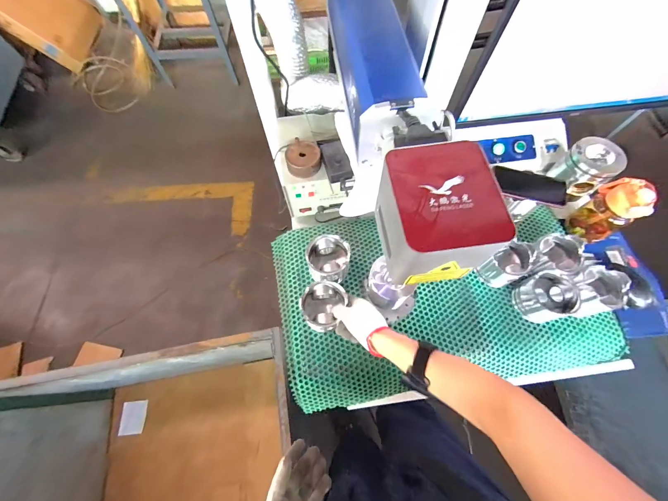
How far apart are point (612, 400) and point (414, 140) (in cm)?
115.9

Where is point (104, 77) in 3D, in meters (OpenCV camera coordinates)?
(-1.646, -1.240, 2.034)

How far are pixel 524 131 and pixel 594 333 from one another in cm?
53.2

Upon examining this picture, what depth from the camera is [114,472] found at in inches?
37.30

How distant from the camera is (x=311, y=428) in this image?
3.773 ft

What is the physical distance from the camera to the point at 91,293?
145.4 cm

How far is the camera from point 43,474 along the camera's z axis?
29.41 inches

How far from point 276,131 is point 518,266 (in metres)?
0.639

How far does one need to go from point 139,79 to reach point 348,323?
2507 mm

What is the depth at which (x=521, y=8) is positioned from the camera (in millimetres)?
697

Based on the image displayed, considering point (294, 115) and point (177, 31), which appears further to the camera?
point (177, 31)

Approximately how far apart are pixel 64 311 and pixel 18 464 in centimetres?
96.0

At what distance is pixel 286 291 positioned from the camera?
25.54 inches

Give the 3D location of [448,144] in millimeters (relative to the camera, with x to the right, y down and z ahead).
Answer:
(116, -108, 286)

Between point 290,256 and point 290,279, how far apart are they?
0.187 ft

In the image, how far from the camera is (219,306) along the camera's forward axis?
1533 mm

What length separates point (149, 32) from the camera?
1983 mm

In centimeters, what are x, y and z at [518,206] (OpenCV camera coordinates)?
(44.7, -10.7, 68.6)

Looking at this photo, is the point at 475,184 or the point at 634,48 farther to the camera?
the point at 634,48

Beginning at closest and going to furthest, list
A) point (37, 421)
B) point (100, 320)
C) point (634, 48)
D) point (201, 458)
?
point (634, 48)
point (37, 421)
point (201, 458)
point (100, 320)

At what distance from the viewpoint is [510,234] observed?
24.6 centimetres

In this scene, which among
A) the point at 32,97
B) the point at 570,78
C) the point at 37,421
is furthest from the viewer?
the point at 32,97

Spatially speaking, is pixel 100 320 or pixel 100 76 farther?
pixel 100 76
